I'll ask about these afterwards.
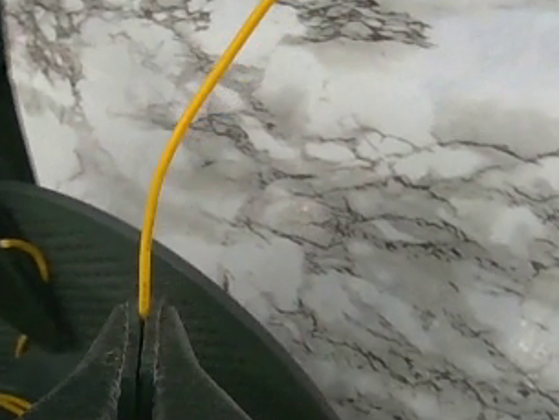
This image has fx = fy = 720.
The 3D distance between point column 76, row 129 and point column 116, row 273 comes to 24.3 cm.
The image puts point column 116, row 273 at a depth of 18.4 cm.
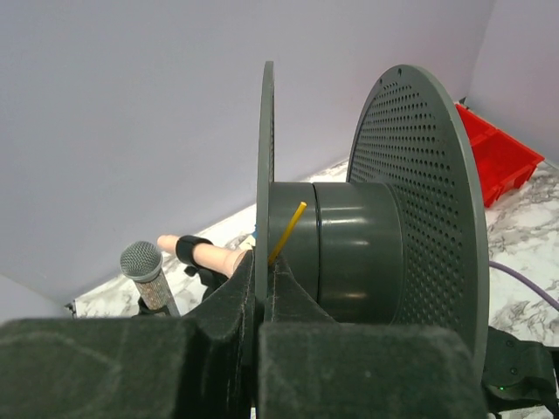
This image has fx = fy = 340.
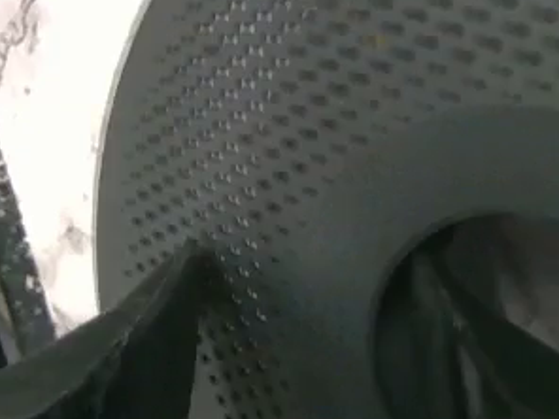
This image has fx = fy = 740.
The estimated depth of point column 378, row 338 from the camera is 15.2 cm.
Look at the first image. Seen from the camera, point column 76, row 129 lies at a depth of 40.6 cm.
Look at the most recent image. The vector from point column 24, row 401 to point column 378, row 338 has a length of 8.6 cm.
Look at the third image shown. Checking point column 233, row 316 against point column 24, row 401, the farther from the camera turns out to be point column 233, row 316.
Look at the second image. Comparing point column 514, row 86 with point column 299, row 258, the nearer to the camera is point column 299, row 258.
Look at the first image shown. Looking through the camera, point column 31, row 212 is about 18.9 cm away.
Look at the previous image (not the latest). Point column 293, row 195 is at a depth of 16.6 cm.
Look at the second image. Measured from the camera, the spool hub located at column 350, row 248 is 15.5 cm away.
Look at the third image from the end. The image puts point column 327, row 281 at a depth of 30.4 cm.
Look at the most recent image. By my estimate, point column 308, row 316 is 15.6 cm from the camera.
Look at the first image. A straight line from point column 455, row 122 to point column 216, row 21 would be 14.5 cm long.
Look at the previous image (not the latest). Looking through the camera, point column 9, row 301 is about 64.6 cm away.
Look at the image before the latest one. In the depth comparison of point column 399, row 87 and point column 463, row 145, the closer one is point column 463, row 145.
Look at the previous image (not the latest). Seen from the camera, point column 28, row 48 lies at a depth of 45.1 cm.
